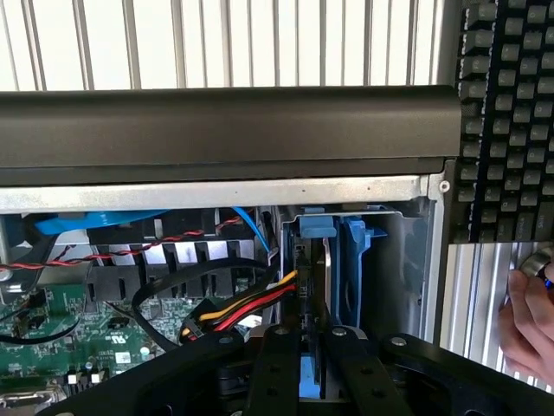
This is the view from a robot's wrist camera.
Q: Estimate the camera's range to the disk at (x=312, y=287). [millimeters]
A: 176 millimeters
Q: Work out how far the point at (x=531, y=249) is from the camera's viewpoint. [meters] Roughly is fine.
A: 0.35 meters
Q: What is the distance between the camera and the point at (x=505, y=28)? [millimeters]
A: 267 millimeters
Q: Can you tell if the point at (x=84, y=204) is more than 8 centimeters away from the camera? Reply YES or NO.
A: YES
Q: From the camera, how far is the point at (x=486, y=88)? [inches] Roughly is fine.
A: 11 inches
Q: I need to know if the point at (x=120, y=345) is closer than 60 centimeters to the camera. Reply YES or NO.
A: YES
